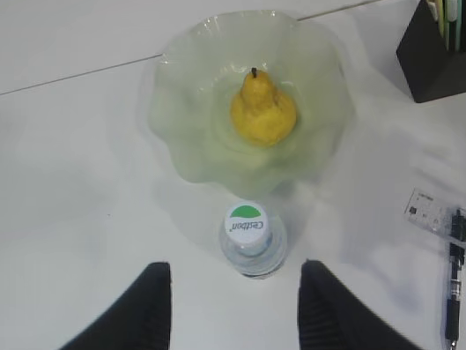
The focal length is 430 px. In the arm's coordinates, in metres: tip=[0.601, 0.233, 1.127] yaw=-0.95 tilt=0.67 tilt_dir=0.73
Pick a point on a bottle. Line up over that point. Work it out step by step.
Bottle: at (254, 242)
Going straight down, the gripper lands at: (259, 307)
Offset right in the image ≈ 0.001 m
Offset up in the image ≈ 0.041 m
Image right, in the arm's axes = (cos(yaw), sin(yaw)) = (cos(-0.95), sin(-0.95)) = (0.582, -0.813)
Image up, in the arm's axes = (-sin(yaw), cos(yaw)) = (0.813, 0.582)
Move = offset right × image right + offset up × image up = 0.001 × (0.582, -0.813) + 0.041 × (0.813, 0.582) = (0.034, 0.023) m
Target = tip + move = (0.601, 0.233) + (0.034, 0.023) = (0.635, 0.256) m
Distance to move = √(0.034² + 0.023²) = 0.041 m
Lined up before moving (within 0.02 m)? 0.041 ≥ 0.02, so no
